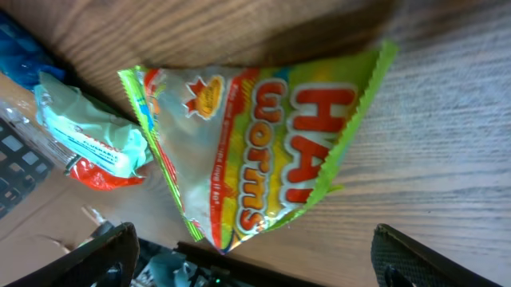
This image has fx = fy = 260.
Q1. Horizontal and vertical move so the jaws point at the packet at (x=249, y=127)?
Options: left 0.2 centimeters / down 2.8 centimeters | left 0.2 centimeters / up 2.8 centimeters
A1. left 0.2 centimeters / up 2.8 centimeters

Q2. Still short of the packet at (x=249, y=127) after the jaws advance 8 centimeters straight ahead?
Options: Yes | No
A2. No

